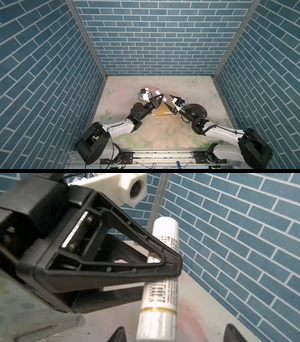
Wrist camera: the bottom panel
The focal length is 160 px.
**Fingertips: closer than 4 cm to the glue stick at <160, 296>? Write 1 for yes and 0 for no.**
1

